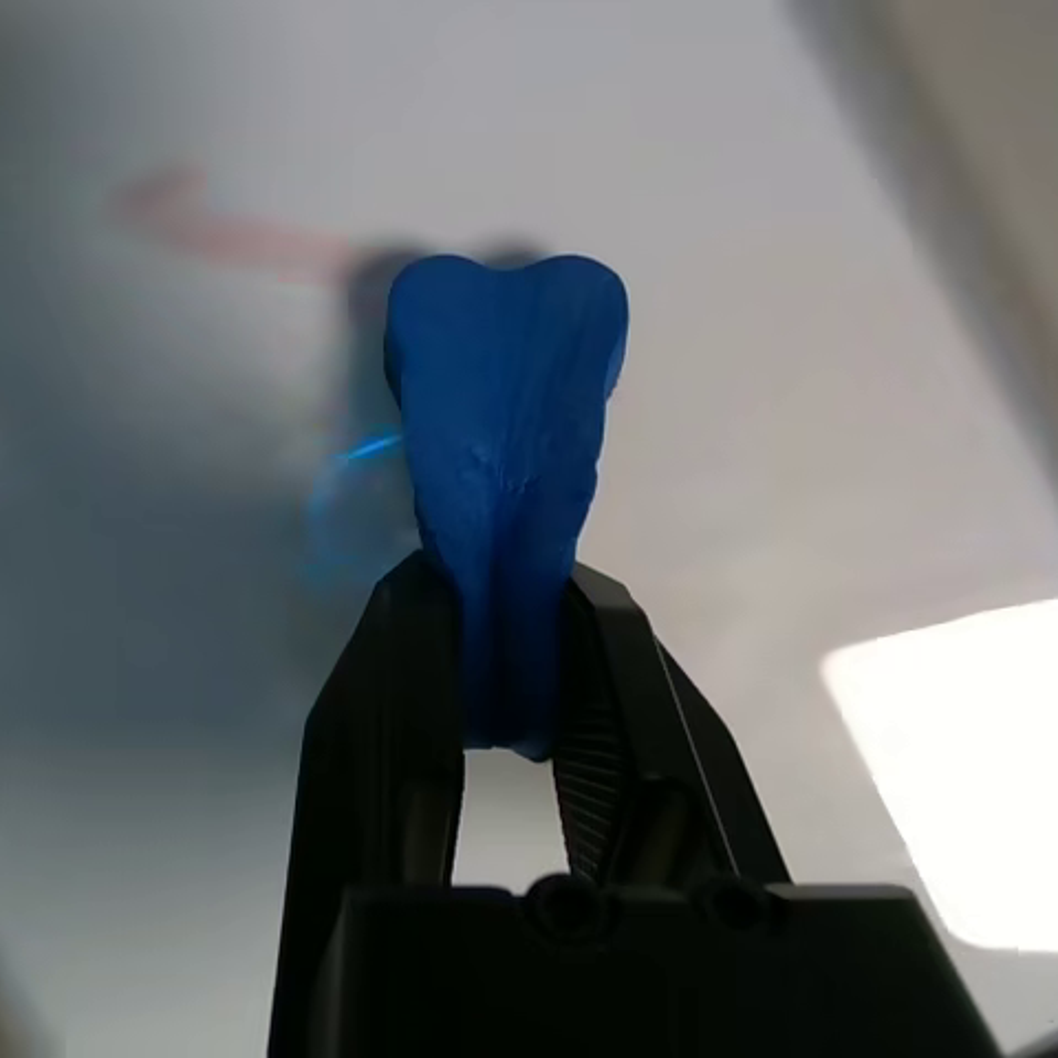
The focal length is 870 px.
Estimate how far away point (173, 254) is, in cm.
14.9
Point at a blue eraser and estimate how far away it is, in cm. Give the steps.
Location: (505, 497)
Endpoints: (506, 267), (506, 746)
Size in pixels = 746 − 267 = 479 px
Actual size ≈ 7.1 cm
Depth = focal length × actual size ÷ size in pixels = 870 × 7.1 ÷ 479 = 12.9 cm
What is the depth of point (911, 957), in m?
0.06
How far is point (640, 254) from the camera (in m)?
0.16
